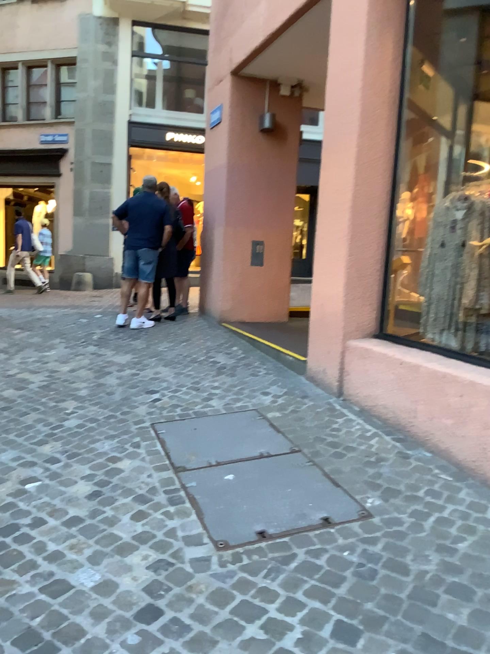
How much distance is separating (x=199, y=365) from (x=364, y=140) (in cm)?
218

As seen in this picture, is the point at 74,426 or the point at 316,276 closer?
the point at 74,426

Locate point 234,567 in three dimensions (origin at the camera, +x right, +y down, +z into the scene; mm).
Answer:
(-34, 901, 1974)

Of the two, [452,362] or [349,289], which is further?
[349,289]

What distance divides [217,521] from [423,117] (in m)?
2.99

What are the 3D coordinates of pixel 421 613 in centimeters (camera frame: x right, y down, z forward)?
(57, 94, 174)

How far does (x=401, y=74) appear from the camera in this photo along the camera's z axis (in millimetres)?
3604

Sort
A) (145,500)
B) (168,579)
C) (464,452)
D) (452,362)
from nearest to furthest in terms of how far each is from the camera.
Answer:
1. (168,579)
2. (145,500)
3. (464,452)
4. (452,362)

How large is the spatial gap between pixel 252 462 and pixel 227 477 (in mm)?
215

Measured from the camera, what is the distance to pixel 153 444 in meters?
3.05

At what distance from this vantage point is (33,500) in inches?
96.3

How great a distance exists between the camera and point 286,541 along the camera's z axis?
214 centimetres

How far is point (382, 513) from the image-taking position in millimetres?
2332

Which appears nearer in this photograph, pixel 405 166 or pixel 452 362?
pixel 452 362

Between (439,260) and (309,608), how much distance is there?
2624 mm

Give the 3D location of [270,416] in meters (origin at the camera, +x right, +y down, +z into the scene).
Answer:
(0.17, 0.62, 3.46)

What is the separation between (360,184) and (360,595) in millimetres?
2730

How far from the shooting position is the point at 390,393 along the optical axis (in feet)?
11.0

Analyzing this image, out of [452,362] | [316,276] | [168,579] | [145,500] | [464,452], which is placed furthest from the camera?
[316,276]

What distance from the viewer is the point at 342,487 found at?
2.55m

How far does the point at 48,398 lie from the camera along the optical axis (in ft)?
12.5

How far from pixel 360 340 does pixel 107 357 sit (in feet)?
7.44

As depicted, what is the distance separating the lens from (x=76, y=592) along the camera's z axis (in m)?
1.84
